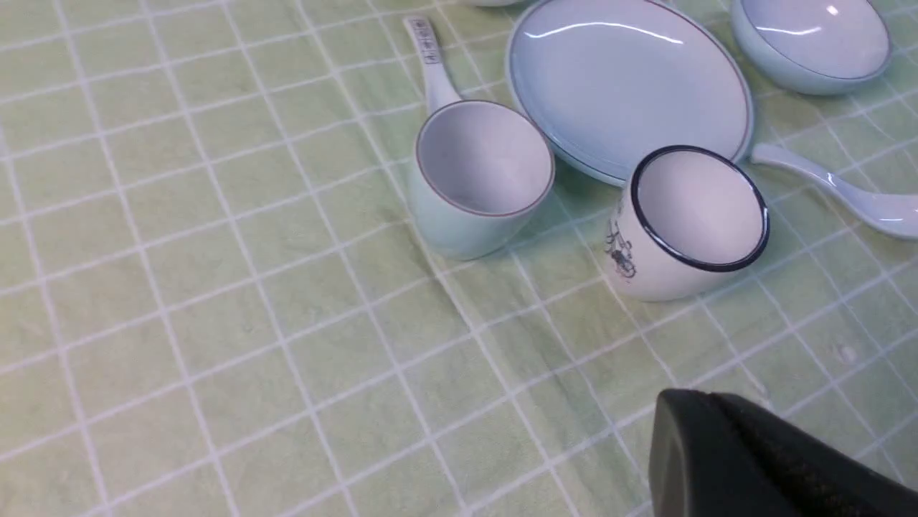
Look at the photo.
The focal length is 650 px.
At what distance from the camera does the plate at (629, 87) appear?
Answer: Approximately 46.7 cm.
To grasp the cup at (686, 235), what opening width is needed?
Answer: Approximately 7.2 cm.
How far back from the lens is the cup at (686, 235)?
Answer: Approximately 38.4 cm.
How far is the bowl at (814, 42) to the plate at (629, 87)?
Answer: Approximately 19.0 cm.
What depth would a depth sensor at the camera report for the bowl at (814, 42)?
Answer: Approximately 53.4 cm.
